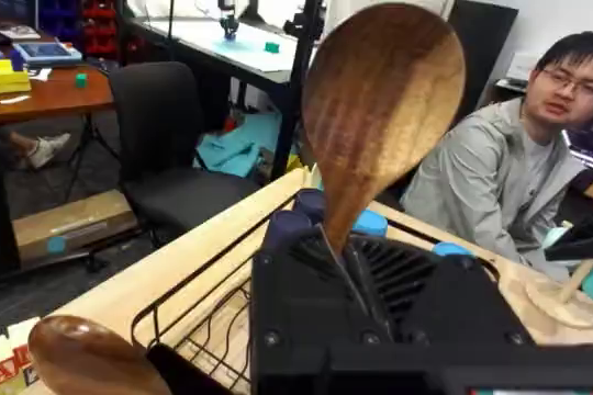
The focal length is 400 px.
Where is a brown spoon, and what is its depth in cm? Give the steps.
Location: (384, 82)
Edge pixels: (311, 66), (418, 161)
Apparent size = sqrt((418 - 311)^2 + (161 - 66)^2) = 143 px
Real size: about 5.9 cm
Depth = focal length * real size / apparent size = 400 * 5.9 / 143 = 16.5 cm
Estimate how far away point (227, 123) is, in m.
2.56
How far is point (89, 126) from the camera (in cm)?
210.8
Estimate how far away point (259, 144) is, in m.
2.26
